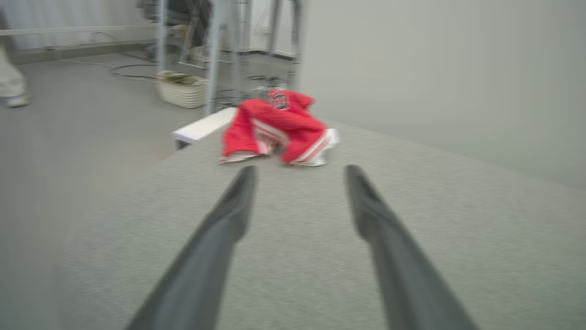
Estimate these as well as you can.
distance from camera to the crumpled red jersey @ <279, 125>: 13 inches.
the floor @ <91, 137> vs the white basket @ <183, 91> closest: The floor.
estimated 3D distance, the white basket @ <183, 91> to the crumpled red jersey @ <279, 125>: 46 inches.
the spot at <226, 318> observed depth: 7 inches.
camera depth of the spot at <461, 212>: 12 inches.
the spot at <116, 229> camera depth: 10 inches.
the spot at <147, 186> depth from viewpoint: 12 inches.
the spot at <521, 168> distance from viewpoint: 24 inches.
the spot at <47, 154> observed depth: 35 inches.
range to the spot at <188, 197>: 11 inches.
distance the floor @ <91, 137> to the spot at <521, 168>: 65 inches.
